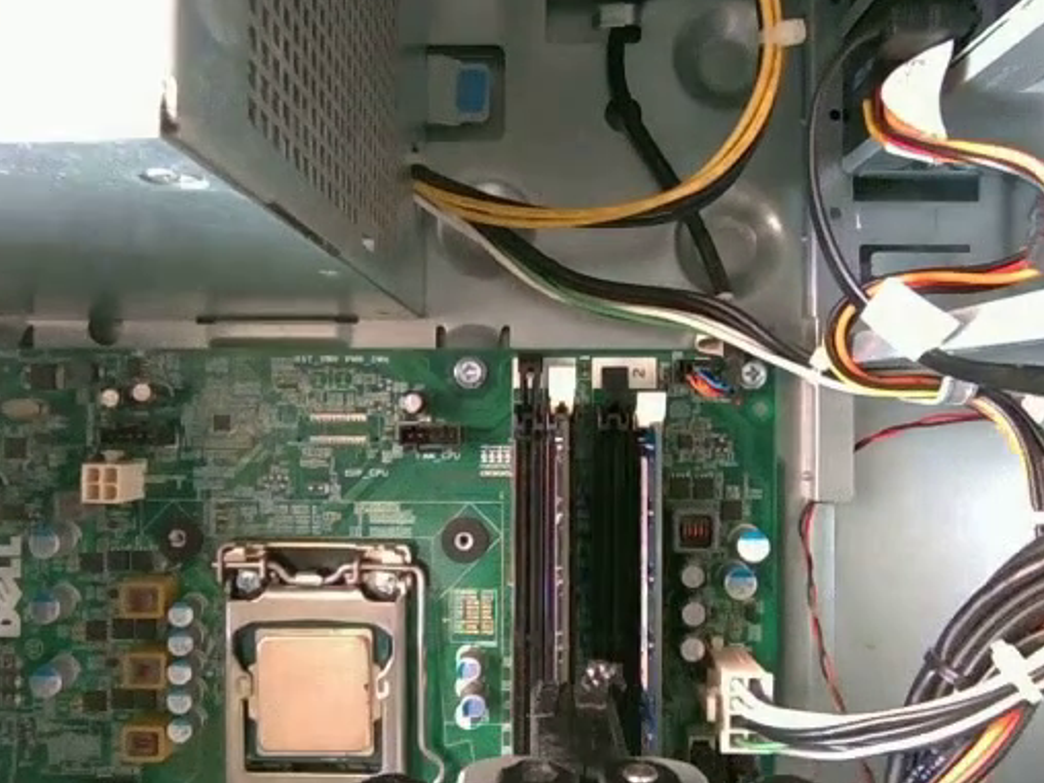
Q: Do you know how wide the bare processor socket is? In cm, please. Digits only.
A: 3.1
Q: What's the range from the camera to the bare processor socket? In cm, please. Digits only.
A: 20.5
